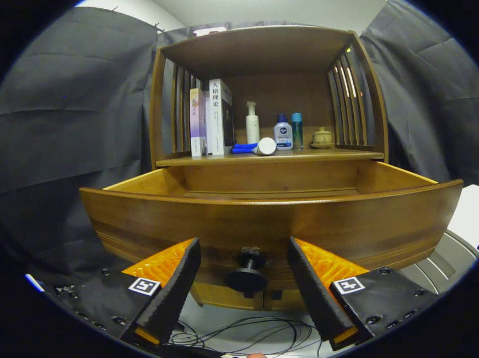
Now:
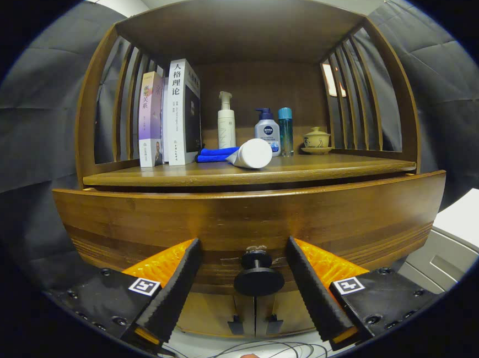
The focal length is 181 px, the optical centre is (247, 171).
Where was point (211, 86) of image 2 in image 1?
[241, 93]
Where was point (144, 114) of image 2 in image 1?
[194, 119]
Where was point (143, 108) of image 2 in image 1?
[192, 115]
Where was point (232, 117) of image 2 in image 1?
[256, 121]
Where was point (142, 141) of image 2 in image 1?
[193, 138]
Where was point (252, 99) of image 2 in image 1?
[272, 105]
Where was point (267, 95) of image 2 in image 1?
[285, 101]
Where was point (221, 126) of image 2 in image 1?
[249, 127]
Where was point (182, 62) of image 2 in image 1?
[218, 82]
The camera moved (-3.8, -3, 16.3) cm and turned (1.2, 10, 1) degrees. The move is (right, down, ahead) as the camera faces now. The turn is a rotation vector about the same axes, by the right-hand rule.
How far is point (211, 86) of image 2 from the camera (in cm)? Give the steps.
Same point in image 1: (241, 93)
Lens distortion: too large to triangulate
Estimated depth: about 50.9 cm
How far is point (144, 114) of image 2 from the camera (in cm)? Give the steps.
Same point in image 1: (194, 119)
Lens distortion: too large to triangulate
Estimated depth: about 30.8 cm
